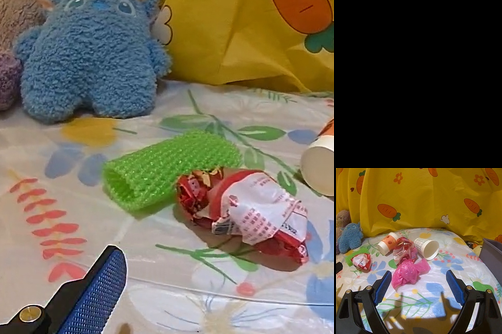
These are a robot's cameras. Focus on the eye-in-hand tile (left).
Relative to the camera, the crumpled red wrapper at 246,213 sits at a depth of 193mm.
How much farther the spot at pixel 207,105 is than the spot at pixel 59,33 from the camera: 63mm.
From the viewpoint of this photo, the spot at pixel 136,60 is 362mm away.
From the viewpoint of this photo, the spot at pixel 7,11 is 404mm away.
